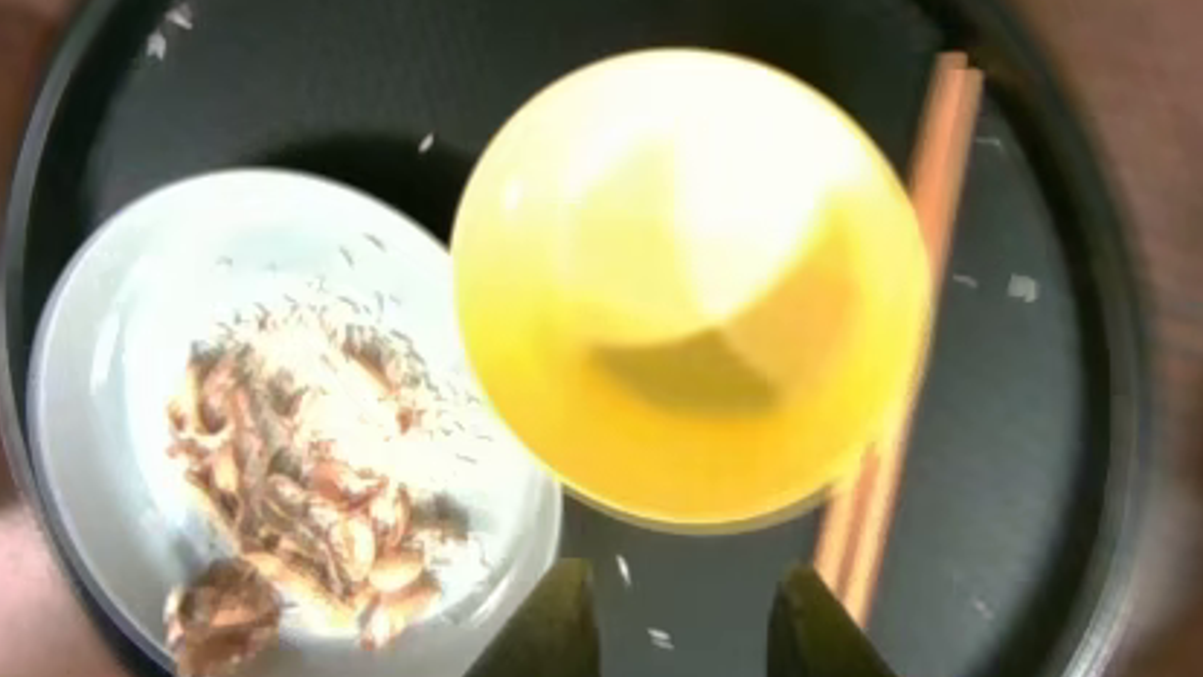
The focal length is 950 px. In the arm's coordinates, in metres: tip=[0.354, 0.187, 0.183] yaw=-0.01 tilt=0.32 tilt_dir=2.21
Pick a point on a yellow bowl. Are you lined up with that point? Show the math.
Yellow bowl: pixel (695, 286)
Where the gripper would land: (795, 282)
Offset right in the picture ~ -0.029 m
Offset up in the picture ~ -0.003 m
Picture right, in the arm's axes = (cos(yaw), sin(yaw)) = (cos(-0.01), sin(-0.01)) = (1.000, -0.010)
Picture up, in the arm's axes = (-sin(yaw), cos(yaw)) = (0.010, 1.000)
Move = offset right * picture right + offset up * picture up = -0.029 * (1.000, -0.010) + (-0.003) * (0.010, 1.000) = (-0.029, -0.003) m
New position = tip + move = (0.354, 0.187) + (-0.029, -0.003) = (0.325, 0.184) m
Length of the move = sqrt((-0.029)**2 + (-0.003)**2) = 0.029 m
Lined up (within 0.02 m)? 0.029 >= 0.02, so no
